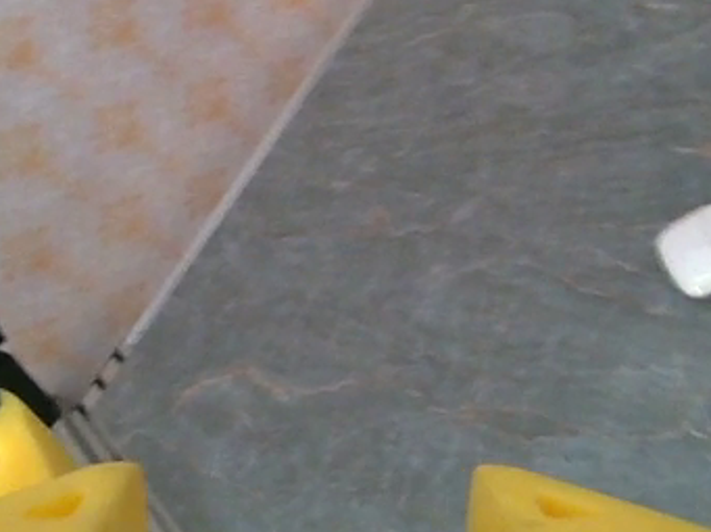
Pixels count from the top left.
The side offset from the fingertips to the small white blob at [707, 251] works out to 21 cm right.
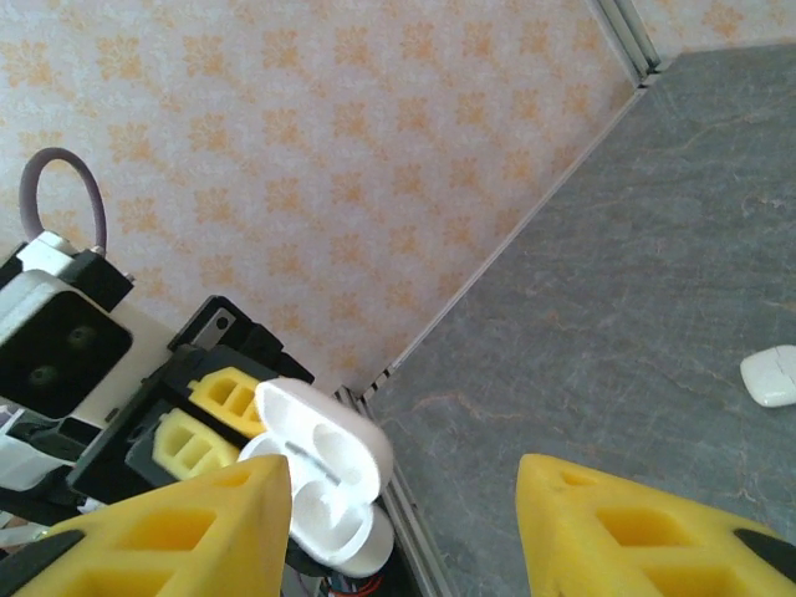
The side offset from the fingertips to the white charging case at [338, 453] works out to 2 cm left.
